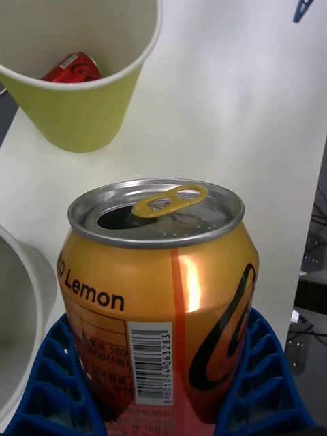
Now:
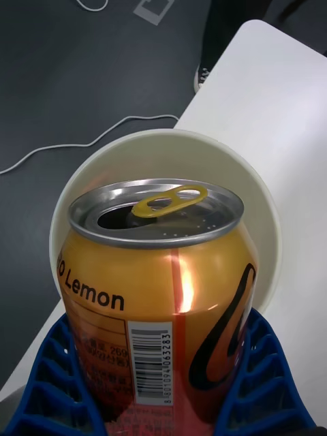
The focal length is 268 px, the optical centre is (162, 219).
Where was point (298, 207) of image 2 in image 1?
[198, 62]
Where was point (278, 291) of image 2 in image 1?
[194, 133]
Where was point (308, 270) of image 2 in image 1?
[216, 113]
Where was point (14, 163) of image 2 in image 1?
out of view
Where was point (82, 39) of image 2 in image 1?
out of view
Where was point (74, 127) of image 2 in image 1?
out of view
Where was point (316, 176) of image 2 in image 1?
[208, 34]
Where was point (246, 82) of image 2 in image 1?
out of view
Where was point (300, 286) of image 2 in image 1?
[212, 127]
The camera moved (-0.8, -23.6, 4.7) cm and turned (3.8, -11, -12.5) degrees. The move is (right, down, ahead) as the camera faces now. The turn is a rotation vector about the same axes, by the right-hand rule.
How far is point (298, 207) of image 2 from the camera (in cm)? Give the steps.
Same point in image 1: (198, 62)
Lens distortion: small
With the camera's turn undone = (198, 62) rotated by (-3.8, 11, 12.5) degrees = (282, 94)
Parallax in y = 94 - 207 = -113 px
Pixels from centre = 94 - 219 = -125 px
Depth = (focal length · move down - pixels from centre · move ahead) / parallax = (268 · (-23.6) - (-125) · 4.7) / (-113) = (-6324.8 - (-587.5)) / (-113) = -5737.3 / (-113) = 50.8 cm
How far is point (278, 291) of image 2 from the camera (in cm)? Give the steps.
Same point in image 1: (194, 133)
Lens distortion: small
With the camera's turn undone = (194, 133) rotated by (-3.8, 11, 12.5) degrees = (263, 163)
Parallax in y = 163 - 291 = -128 px
Pixels from centre = 163 - 219 = -56 px
Depth = (focal length · move down - pixels from centre · move ahead) / parallax = (268 · (-23.6) - (-56) · 4.7) / (-128) = (-6324.8 - (-263.2)) / (-128) = -6061.6 / (-128) = 47.4 cm
